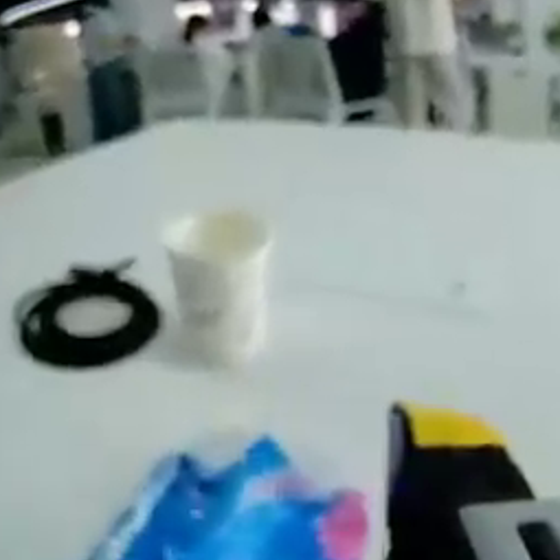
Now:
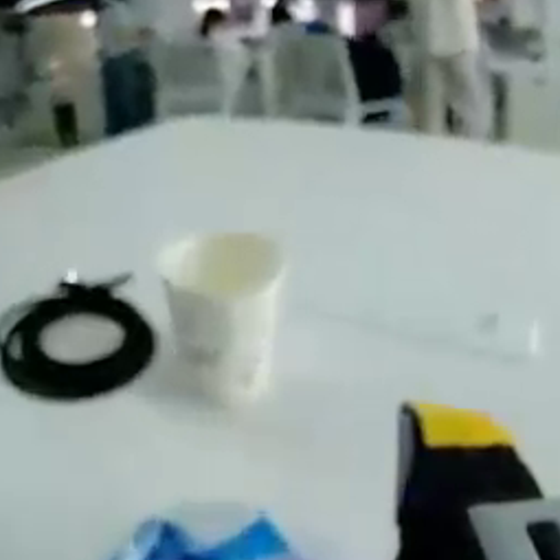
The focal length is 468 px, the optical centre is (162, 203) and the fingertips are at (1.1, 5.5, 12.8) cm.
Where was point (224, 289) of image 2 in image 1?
[222, 254]
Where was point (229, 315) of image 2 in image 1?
[227, 277]
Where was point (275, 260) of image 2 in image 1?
[267, 231]
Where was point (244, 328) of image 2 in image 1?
[241, 288]
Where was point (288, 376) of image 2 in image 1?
[283, 338]
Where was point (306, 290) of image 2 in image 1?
[295, 266]
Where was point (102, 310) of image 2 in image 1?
[110, 292]
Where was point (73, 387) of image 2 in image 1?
[87, 358]
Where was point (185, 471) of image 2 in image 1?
[193, 417]
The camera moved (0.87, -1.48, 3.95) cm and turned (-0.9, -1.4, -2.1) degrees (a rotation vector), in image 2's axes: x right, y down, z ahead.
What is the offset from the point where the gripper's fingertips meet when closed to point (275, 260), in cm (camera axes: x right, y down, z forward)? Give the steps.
Same point in image 1: (267, 231)
Lens distortion: small
With the camera's turn undone = (267, 231) rotated by (0.9, 1.4, 2.1) degrees = (278, 228)
Disparity in y = 228 − 260 = -32 px
Pixels from centre = 228 − 203 = 25 px
Depth = (focal length × move down − pixels from centre × move ahead) / disparity = (468 × (-1.48) − 25 × 3.95) / (-32) = (-692.64 − 98.75) / (-32) = -791.39 / (-32) = 24.7 cm
Right of the camera ≈ 6.2 cm
Down from the camera ≈ 3.1 cm
Offset = (right, down, depth) − fingertips = (6.2, 3.1, 24.7) − (1.1, 5.5, 12.8) = (5.1, -2.4, 11.9) cm
Between the fingers? no
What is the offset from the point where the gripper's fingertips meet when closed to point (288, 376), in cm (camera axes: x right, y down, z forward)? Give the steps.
Same point in image 1: (283, 338)
Lens distortion: too large to triangulate
Depth ≈ 26.1 cm
Right of the camera ≈ 7.6 cm
Down from the camera ≈ 10.4 cm
Offset = (right, down, depth) − fingertips = (7.6, 10.4, 26.1) − (1.1, 5.5, 12.8) = (6.5, 4.9, 13.3) cm
Between the fingers? no
